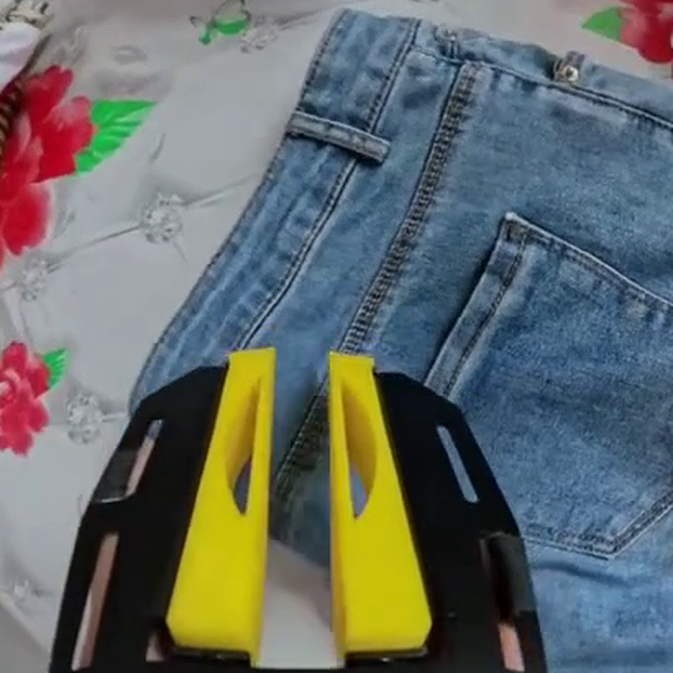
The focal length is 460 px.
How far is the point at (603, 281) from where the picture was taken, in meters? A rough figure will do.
0.18 m
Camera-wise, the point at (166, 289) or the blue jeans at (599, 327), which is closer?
The blue jeans at (599, 327)
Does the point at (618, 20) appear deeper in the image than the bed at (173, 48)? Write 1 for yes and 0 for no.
0
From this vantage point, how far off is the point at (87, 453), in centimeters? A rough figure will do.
25 cm
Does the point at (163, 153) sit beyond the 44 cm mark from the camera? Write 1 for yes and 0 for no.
0
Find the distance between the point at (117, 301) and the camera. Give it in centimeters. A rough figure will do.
26 cm
